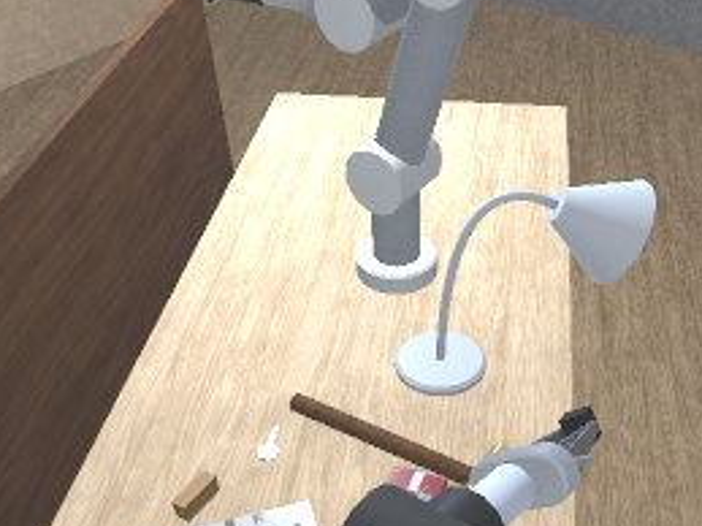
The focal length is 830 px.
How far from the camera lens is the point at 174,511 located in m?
0.938

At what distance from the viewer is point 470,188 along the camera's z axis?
149.2cm

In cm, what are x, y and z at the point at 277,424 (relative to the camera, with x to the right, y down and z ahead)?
(-9.4, 20.7, 105.3)

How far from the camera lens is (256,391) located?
1.104 meters

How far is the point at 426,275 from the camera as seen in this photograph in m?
1.253

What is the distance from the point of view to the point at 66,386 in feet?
4.062

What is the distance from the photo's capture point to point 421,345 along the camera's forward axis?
1.133 m

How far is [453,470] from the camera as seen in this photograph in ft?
3.089

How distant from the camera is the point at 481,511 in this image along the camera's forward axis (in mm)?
624

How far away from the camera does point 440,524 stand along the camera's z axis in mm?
586
